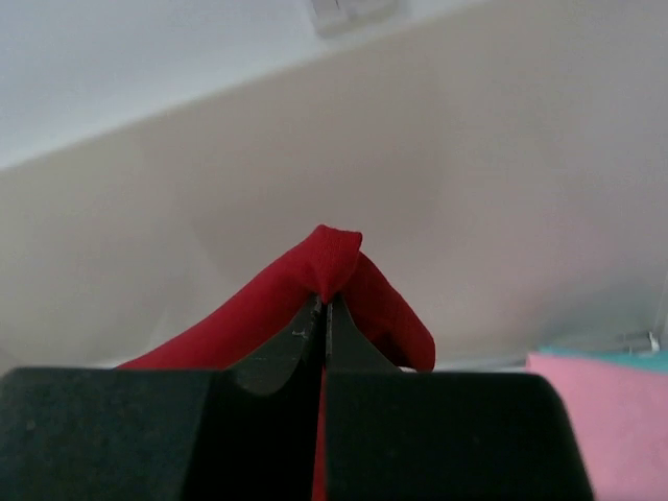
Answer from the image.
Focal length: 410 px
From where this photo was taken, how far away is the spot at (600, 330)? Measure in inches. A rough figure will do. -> It's about 26 inches away.
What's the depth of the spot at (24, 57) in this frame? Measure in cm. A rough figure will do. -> It's about 45 centimetres away.
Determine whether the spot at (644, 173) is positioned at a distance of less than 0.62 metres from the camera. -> Yes
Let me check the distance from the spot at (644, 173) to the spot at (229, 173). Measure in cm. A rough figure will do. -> It's about 47 centimetres.
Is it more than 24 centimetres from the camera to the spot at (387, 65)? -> Yes
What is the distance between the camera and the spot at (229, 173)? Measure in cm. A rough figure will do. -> Roughly 48 centimetres from the viewpoint.
